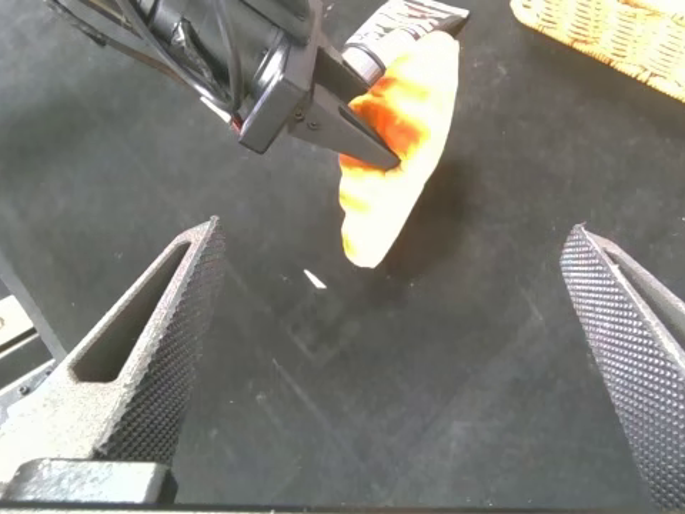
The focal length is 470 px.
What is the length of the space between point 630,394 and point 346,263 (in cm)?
26.4

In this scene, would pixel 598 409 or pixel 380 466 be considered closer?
pixel 598 409

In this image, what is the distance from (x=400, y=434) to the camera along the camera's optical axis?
11.92 inches

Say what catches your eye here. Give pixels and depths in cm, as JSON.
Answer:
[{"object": "croissant", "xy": [408, 169], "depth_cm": 27.7}, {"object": "black table", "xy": [478, 373], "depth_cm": 30.0}]

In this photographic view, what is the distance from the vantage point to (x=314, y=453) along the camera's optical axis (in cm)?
31.6

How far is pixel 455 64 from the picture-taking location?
281 mm

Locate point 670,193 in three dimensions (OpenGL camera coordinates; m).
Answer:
(0.219, 0.042, -0.300)

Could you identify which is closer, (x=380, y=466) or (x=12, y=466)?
(x=12, y=466)

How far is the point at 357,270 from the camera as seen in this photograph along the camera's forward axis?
350mm

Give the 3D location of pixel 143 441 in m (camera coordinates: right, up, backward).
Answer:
(-0.036, -0.034, -0.086)

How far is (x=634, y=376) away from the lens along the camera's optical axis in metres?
0.096

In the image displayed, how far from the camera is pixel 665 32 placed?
11.20 inches

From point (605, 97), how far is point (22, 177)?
55.0cm

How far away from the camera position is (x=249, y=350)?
13.96 inches

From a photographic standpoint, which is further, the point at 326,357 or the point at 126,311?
the point at 326,357

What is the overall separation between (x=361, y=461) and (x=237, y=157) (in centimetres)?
27.2

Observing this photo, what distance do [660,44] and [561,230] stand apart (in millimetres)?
135

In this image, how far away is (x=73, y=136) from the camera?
487 mm
